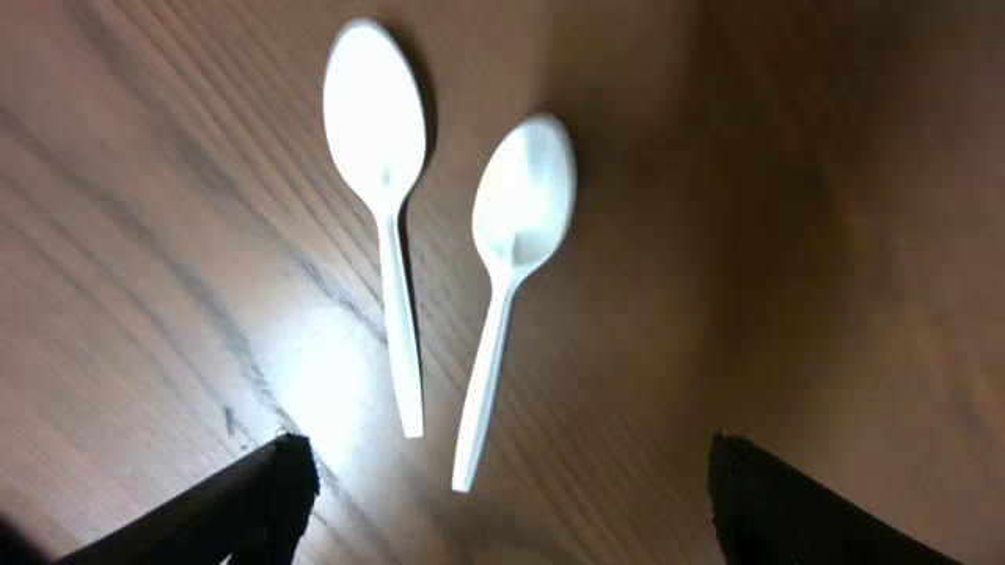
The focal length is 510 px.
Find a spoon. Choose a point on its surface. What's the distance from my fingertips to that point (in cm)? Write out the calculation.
Where the fingertips would meet: at (500, 463), depth: about 9.5 cm
Spoon: at (525, 198), depth: about 20.4 cm
Ahead = object depth - fingertip depth = 20.4 - 9.5 = 10.9 cm
Right of the fingertips: about 0.9 cm
Down from the fingertips: about -6.7 cm
Total distance = sqrt(ahead^2 + right^2 + down^2) = sqrt(10.9^2 + 0.9^2 + (-6.7)^2) = 12.8 cm
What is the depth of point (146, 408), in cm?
22.5
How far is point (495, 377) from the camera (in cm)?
22.5
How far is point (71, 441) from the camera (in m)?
0.227
